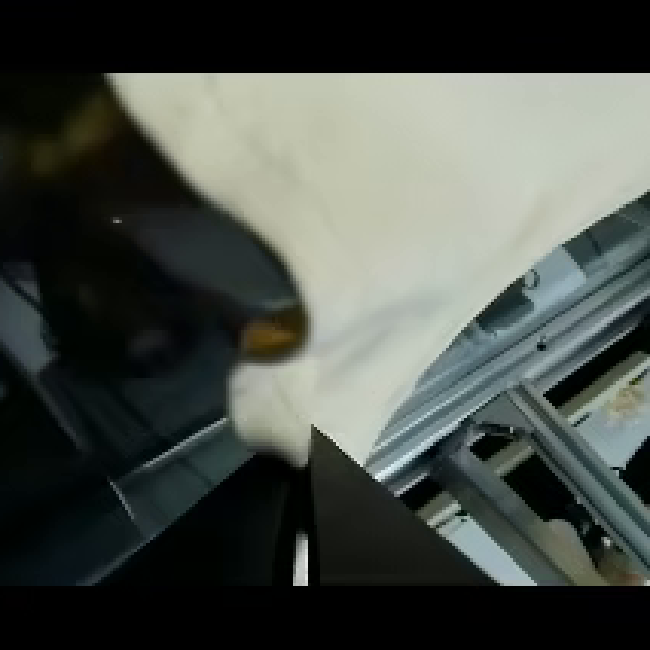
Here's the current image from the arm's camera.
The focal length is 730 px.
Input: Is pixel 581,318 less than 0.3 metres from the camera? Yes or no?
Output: No
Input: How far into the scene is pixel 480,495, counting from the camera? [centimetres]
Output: Maybe 49.8 centimetres.
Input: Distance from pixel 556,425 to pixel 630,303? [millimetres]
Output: 126 millimetres
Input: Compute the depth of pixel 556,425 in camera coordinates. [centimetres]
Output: That's 42.2 centimetres.
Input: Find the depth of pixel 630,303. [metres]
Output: That's 0.497 metres.
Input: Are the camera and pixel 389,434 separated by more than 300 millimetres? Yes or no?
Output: Yes
